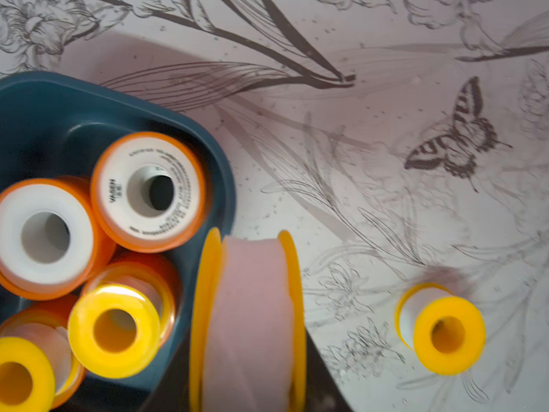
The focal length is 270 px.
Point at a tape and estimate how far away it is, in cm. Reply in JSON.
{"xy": [147, 180], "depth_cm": 18.7}
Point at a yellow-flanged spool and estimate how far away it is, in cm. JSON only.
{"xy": [439, 323], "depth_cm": 21.4}
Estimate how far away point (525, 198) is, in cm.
22.7
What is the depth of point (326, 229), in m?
0.223
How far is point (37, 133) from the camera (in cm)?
18.4
